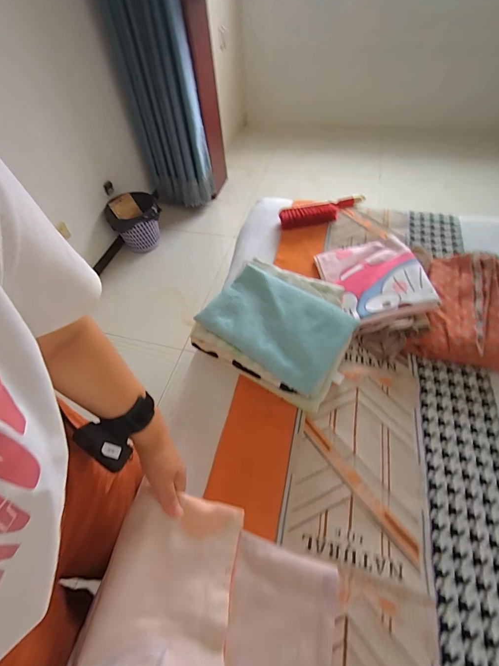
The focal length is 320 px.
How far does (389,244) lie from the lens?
0.867 meters

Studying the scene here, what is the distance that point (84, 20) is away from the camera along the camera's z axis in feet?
3.499

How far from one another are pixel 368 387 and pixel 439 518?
23.4cm

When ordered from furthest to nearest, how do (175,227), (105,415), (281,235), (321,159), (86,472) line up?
(321,159)
(175,227)
(281,235)
(86,472)
(105,415)

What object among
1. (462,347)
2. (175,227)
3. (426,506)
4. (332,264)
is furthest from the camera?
(175,227)

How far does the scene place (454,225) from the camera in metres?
0.906

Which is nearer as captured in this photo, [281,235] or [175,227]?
[281,235]

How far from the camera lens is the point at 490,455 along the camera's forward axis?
0.585 meters

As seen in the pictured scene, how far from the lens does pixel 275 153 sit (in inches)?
88.49

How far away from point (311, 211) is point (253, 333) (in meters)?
0.503

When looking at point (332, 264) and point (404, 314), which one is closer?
point (404, 314)

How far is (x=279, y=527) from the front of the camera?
0.536 m

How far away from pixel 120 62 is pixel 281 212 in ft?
3.350

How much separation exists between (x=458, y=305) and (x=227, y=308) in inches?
19.74

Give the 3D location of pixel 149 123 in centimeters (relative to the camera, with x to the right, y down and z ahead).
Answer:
(-48.0, -100.9, 144.7)

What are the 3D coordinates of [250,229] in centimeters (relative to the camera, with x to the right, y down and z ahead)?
(0.2, -31.2, 92.4)

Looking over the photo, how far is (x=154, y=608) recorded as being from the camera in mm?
423

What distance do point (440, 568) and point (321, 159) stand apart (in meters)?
2.289

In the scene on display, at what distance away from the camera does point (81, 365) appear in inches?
14.19

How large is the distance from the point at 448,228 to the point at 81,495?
1060 mm

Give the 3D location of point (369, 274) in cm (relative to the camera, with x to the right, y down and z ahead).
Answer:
(30.0, -15.2, 80.0)

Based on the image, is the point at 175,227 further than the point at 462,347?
Yes

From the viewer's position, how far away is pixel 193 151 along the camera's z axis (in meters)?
1.546
